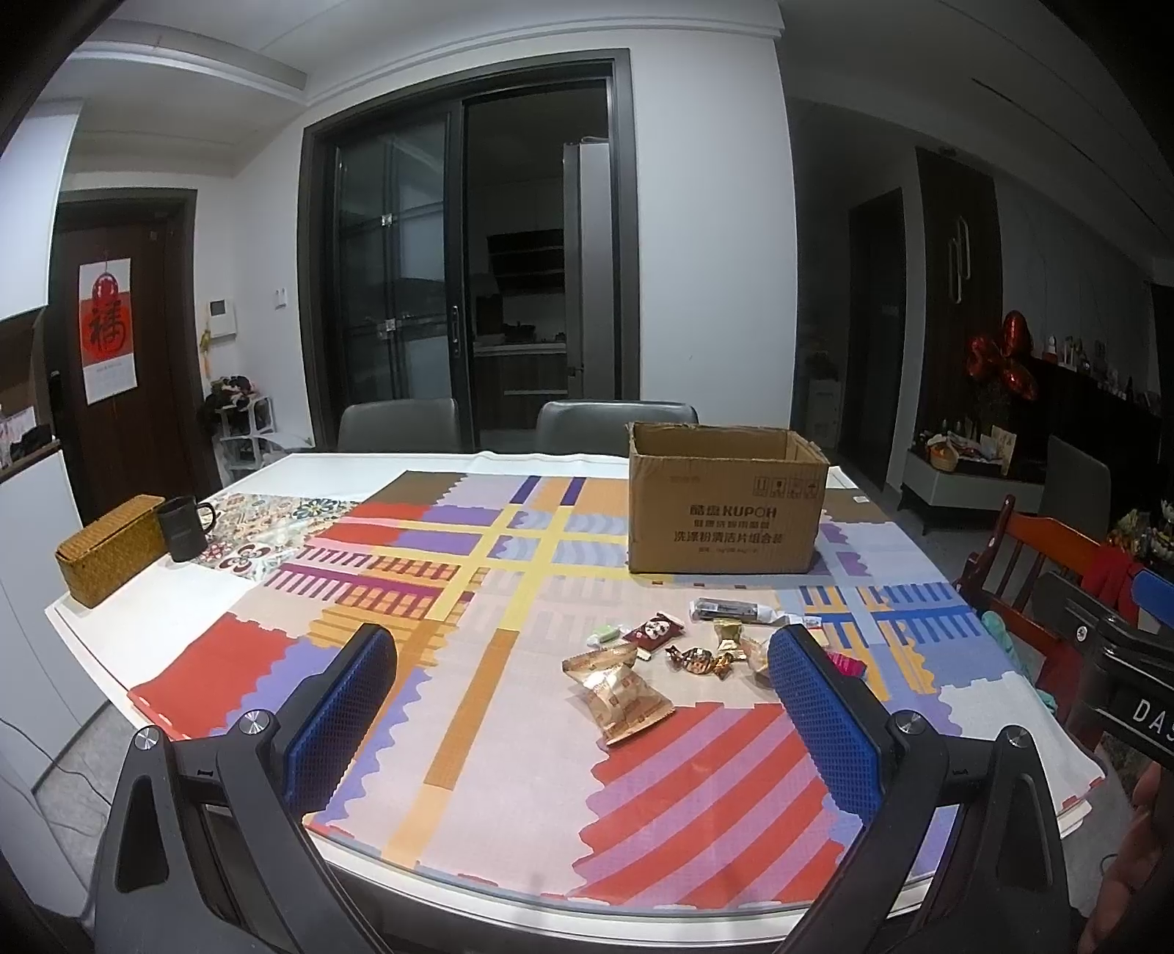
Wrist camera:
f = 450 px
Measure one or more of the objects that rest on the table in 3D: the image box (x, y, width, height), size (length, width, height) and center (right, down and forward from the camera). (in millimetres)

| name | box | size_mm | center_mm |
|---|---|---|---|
| brown wrapped candy | [562, 643, 112, 103] | [68, 62, 40] | [27, 170, 337] |
| brown wrapped candy | [666, 646, 73, 33] | [61, 15, 20] | [101, 166, 373] |

